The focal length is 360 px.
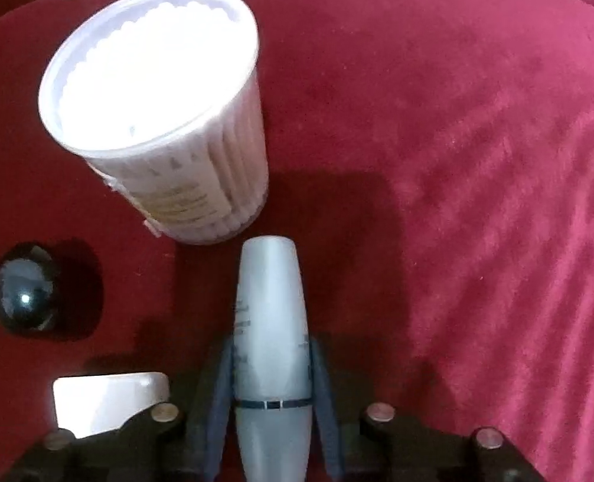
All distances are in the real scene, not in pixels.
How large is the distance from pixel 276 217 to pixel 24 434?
0.154 meters

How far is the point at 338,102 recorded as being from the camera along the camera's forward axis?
16.6 cm

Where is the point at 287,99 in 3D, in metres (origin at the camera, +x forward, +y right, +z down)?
(0.167, -0.004, -0.069)

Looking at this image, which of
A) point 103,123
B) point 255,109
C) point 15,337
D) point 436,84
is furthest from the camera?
point 436,84

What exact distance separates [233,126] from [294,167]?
2.81 inches

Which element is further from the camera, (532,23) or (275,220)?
(532,23)

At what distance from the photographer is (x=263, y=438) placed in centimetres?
10.2

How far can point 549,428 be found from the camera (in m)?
0.116

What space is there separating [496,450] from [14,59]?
0.355 meters

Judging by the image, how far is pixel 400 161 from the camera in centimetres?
15.6

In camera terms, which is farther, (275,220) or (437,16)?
(437,16)

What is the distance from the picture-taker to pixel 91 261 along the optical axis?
14.1 cm

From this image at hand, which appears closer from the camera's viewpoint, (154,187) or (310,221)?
(154,187)

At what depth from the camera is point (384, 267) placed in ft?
0.460

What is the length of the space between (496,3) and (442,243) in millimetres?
219

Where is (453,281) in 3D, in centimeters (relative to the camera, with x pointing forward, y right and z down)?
(13.8, 6.4, 1.6)

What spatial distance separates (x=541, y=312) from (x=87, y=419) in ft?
0.611

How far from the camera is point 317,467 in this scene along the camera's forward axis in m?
0.115

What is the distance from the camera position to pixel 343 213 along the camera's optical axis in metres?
0.148

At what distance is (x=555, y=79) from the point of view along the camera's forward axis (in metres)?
0.178

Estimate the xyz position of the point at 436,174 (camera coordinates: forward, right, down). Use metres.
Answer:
(0.153, 0.063, -0.030)

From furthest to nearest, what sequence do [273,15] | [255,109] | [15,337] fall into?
1. [273,15]
2. [15,337]
3. [255,109]

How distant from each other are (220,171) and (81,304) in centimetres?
9.2
